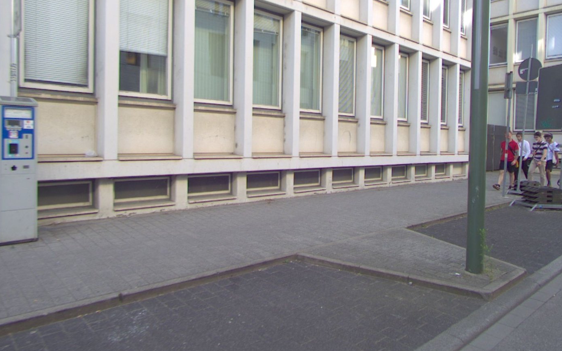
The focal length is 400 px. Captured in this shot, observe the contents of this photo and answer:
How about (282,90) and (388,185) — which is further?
(388,185)

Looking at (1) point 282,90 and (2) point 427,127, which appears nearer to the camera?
(1) point 282,90

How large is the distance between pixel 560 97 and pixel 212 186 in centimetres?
887

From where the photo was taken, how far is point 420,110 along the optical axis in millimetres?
12027

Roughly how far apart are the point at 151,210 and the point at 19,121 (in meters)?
2.49

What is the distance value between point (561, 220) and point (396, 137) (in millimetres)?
4292

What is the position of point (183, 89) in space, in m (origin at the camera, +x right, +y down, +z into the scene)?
(-1.66, -1.39, 6.73)

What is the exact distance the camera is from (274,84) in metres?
8.87

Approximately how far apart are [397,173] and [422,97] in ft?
8.94

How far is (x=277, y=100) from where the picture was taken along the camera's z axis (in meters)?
8.63

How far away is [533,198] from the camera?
9974 mm

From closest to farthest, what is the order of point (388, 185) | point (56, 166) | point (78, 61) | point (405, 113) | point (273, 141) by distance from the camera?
1. point (56, 166)
2. point (78, 61)
3. point (273, 141)
4. point (388, 185)
5. point (405, 113)

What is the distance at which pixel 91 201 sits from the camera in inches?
242

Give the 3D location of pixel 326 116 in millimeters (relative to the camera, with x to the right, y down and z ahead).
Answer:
(1072, -1351, 9504)

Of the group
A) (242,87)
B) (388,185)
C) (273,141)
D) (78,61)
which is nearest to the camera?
(78,61)

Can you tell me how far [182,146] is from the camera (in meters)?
6.84

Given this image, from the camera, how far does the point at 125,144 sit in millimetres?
6372

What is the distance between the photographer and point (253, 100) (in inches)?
339

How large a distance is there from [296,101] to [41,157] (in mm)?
4945

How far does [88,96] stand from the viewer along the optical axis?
5.85m

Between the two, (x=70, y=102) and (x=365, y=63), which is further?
(x=365, y=63)

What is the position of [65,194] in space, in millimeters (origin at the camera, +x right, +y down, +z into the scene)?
(-3149, 266, 5873)

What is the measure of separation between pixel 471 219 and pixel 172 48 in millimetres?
6384
